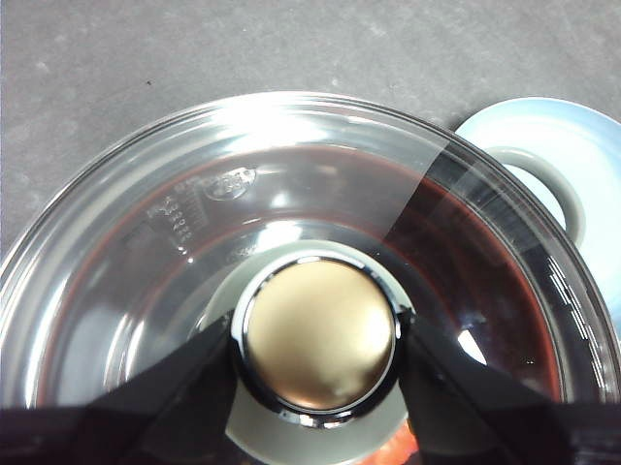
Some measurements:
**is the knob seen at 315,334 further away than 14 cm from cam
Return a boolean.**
False

